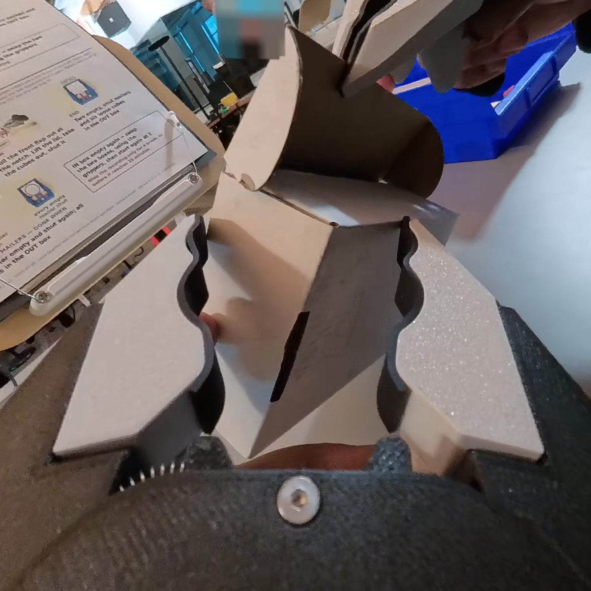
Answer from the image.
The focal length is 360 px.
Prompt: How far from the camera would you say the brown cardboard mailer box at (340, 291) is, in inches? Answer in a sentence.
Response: The distance from the camera to the brown cardboard mailer box at (340, 291) is 5.2 inches.

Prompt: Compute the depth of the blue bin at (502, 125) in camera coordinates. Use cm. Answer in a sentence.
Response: From the lens, the blue bin at (502, 125) is about 33.8 centimetres away.

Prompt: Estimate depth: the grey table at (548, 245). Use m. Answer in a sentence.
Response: The grey table at (548, 245) sits 0.258 metres from the camera.

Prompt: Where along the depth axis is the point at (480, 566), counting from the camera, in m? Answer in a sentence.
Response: Along the camera's viewing axis, the point at (480, 566) is 0.048 metres out.

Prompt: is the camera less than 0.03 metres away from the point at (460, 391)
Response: no

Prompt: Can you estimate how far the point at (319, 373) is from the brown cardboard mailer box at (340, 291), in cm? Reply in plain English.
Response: Straight-line distance, the brown cardboard mailer box at (340, 291) to the point at (319, 373): 4.0 centimetres.

